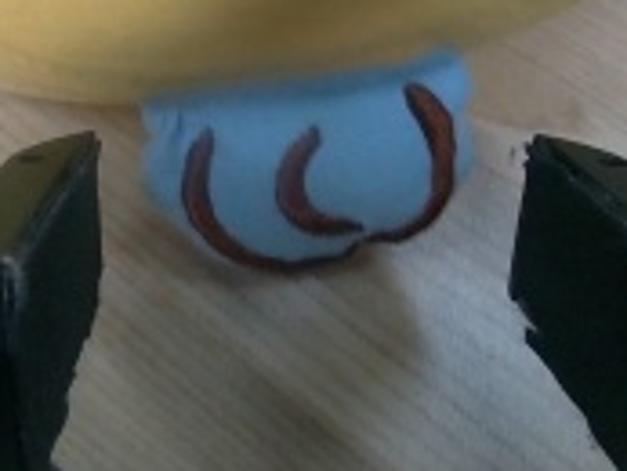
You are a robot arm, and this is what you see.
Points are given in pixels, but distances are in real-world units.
The spot at pixel (x=418, y=172) to the spot at pixel (x=164, y=110), how far?
My estimate is 38mm.

Tell me the distance between the camera and the spot at pixel (x=92, y=396).
Close to 112mm.

Depth to the spot at pixel (x=418, y=172), please.
The camera is 116mm from the spot at pixel (x=418, y=172).

Give me the depth of the spot at pixel (x=309, y=364).
Maybe 121mm.

What is the distance between the camera and the spot at pixel (x=175, y=443)?
The camera is 114mm from the spot at pixel (x=175, y=443).

what's the real distance the spot at pixel (x=175, y=443) to the spot at pixel (x=614, y=288)
~64mm

Which is nearer in depth, the spot at pixel (x=614, y=288) or the spot at pixel (x=378, y=389)?
Looks like the spot at pixel (x=614, y=288).

Depth to the spot at pixel (x=164, y=110), please.
Somewhere near 107mm.

